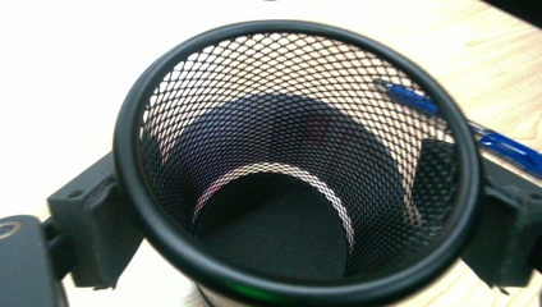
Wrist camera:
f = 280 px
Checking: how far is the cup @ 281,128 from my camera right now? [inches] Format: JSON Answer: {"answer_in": 5.2}
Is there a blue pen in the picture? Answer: Yes, a blue pen is lying on the table on the right side.
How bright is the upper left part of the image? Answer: It is very bright and looks washed out to nearly white.
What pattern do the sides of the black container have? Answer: The sides have a mesh pattern of small diamond-shaped holes.
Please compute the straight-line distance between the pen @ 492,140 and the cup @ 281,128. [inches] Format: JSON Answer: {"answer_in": 6.5}
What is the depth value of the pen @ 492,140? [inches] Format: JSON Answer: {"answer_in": 7.8}
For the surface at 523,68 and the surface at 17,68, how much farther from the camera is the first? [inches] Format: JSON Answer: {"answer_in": 2.0}
